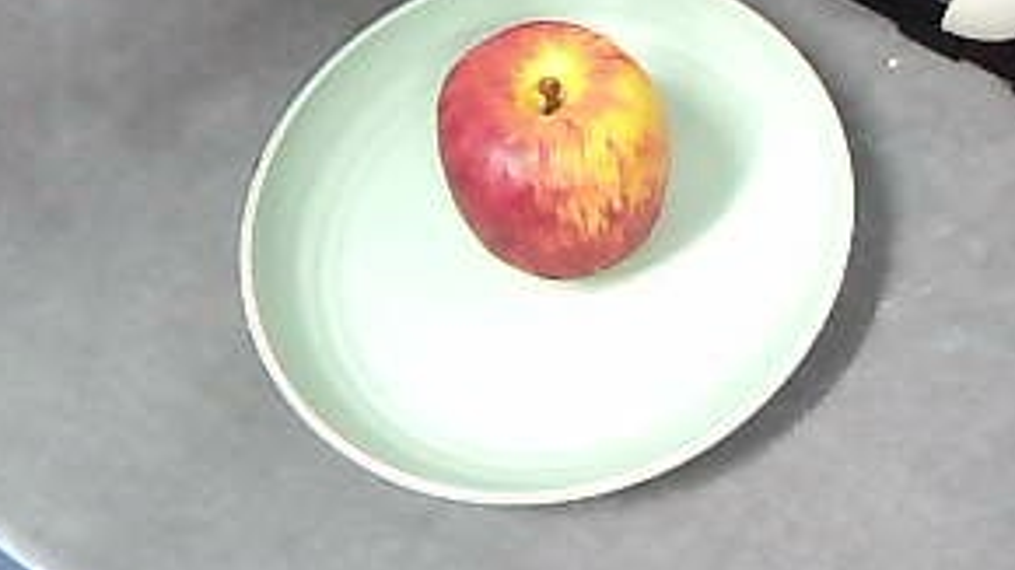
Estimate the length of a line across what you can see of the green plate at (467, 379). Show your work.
Real size ~ 19.7 cm
Edge pixels: (243, 230), (848, 230)
Apparent size = 848 - 243 = 605 px
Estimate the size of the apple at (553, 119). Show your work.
Real size ~ 7.7 cm
Edge pixels: (553, 22), (553, 278)
Apparent size = 278 - 22 = 256 px
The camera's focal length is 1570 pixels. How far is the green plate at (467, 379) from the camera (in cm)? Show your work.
Distance = focal length * real size / apparent size = 1570 * 19.7 / 605 = 51.1 cm
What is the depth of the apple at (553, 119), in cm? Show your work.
Distance = focal length * real size / apparent size = 1570 * 7.7 / 256 = 47.2 cm
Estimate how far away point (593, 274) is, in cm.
52.0
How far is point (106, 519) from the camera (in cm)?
51.3
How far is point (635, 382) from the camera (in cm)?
50.4
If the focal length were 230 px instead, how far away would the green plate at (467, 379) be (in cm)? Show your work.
Distance = focal length * real size / apparent size = 230 * 19.7 / 605 = 7.5 cm
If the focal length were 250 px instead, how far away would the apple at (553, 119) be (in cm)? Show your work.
Distance = focal length * real size / apparent size = 250 * 7.7 / 256 = 7.5 cm
